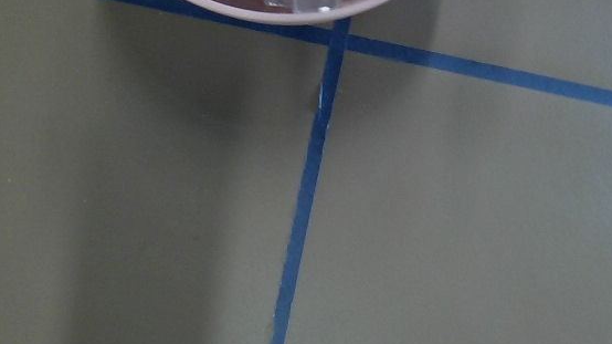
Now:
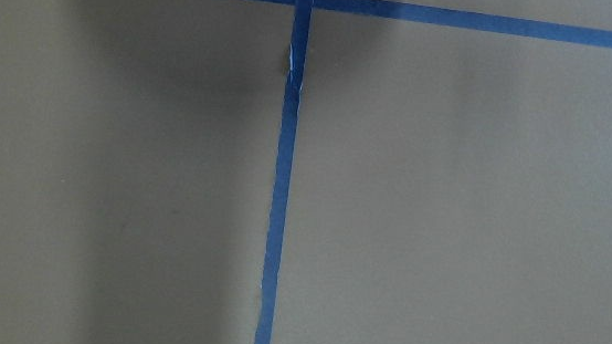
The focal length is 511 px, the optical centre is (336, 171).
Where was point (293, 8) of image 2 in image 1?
[326, 48]
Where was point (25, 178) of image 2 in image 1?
[49, 195]
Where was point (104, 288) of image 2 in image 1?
[119, 308]
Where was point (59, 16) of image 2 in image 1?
[95, 37]
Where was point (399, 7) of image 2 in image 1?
[428, 55]
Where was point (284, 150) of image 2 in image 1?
[307, 185]
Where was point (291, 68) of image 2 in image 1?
[319, 105]
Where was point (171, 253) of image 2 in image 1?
[189, 278]
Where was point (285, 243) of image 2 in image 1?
[301, 275]
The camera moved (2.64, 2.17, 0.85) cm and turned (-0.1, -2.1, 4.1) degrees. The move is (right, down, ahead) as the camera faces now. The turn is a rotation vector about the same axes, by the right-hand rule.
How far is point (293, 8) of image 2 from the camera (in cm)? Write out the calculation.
In image 1: (326, 48)
Lens distortion: small
Without the rotation = (326, 48) rotated by (0.1, 2.1, -4.1) degrees = (336, 47)
Disparity in x = 336 - 293 = 43 px
Pixels from centre = 336 - 336 = 0 px
Depth = (focal length × move right - pixels from centre × move ahead) / disparity = (511 × 2.64 - 0 × 0.85) / 43 = (1349.04 - 0) / 43 = 1349.04 / 43 = 31.4 cm
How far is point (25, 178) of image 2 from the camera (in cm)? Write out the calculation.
In image 1: (49, 195)
Lens distortion: small
Without the rotation = (49, 195) rotated by (0.1, 2.1, -4.1) degrees = (76, 213)
Disparity in x = 76 - 25 = 51 px
Pixels from centre = 76 - 336 = -260 px
Depth = (focal length × move right - pixels from centre × move ahead) / disparity = (511 × 2.64 - (-260) × 0.85) / 51 = (1349.04 - (-221)) / 51 = 1570.04 / 51 = 30.8 cm
